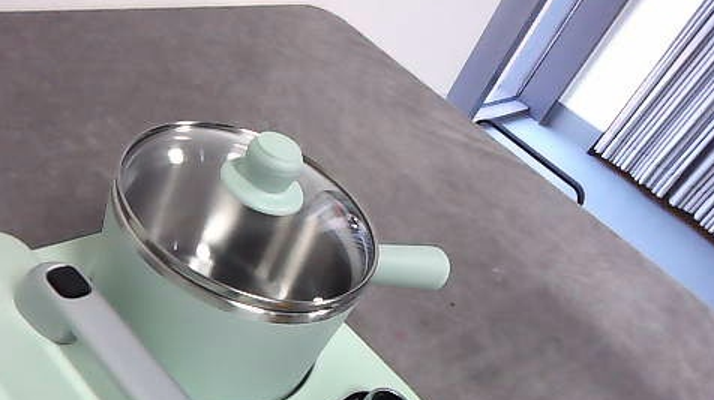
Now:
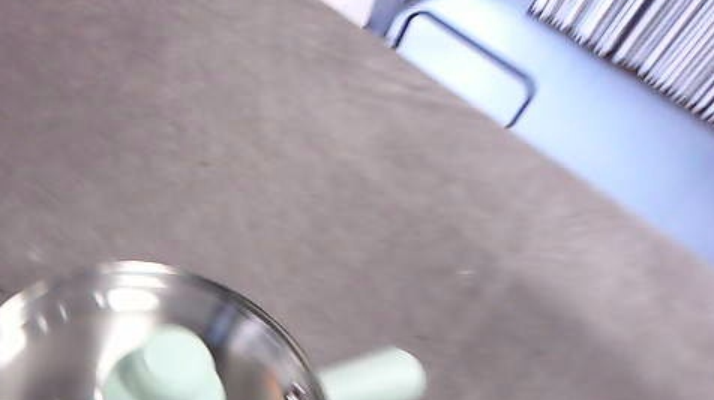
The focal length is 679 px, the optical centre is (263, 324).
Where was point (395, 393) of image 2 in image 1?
[428, 276]
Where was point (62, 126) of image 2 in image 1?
[181, 103]
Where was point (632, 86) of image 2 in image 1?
[687, 227]
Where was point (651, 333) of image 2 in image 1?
[660, 351]
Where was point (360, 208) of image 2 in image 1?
[412, 208]
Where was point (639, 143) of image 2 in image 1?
[690, 282]
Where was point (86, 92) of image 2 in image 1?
[203, 86]
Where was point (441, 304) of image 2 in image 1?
[472, 287]
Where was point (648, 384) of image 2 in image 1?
[652, 385]
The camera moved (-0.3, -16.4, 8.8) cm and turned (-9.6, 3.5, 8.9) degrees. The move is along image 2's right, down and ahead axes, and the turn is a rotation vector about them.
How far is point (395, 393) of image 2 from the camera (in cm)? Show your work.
Match in image 1: (428, 276)
Lens distortion: small
With the camera's turn undone = (428, 276) rotated by (9.6, -3.5, -8.9) degrees = (370, 138)
Disparity in y = 138 − 393 = -255 px
Pixels from centre = 138 − 324 = -186 px
Depth = (focal length × move down − pixels from centre × move ahead) / disparity = (679 × (-16.4) − (-186) × 8.8) / (-255) = (-11135.6 − (-1636.8)) / (-255) = -9498.8 / (-255) = 37.3 cm
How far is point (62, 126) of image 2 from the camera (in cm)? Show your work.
Match in image 1: (181, 103)
Lens distortion: small
With the camera's turn undone = (181, 103) rotated by (9.6, -3.5, -8.9) degrees = (86, -14)
Disparity in y = -14 − 126 = -140 px
Pixels from centre = -14 − 324 = -338 px
Depth = (focal length × move down − pixels from centre × move ahead) / disparity = (679 × (-16.4) − (-338) × 8.8) / (-140) = (-11135.6 − (-2974.4)) / (-140) = -8161.2 / (-140) = 58.3 cm
